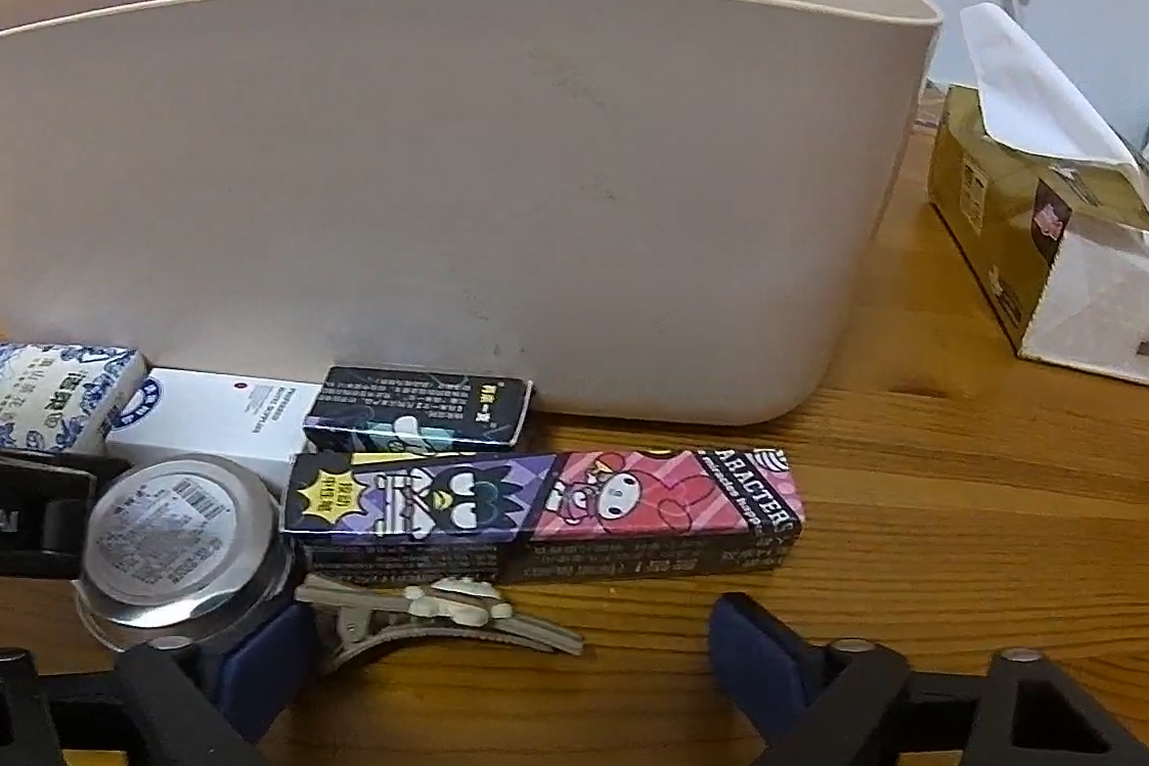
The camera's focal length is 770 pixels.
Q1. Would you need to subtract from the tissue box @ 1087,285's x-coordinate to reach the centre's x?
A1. yes

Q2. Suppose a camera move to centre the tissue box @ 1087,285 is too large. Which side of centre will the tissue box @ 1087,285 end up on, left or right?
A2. left

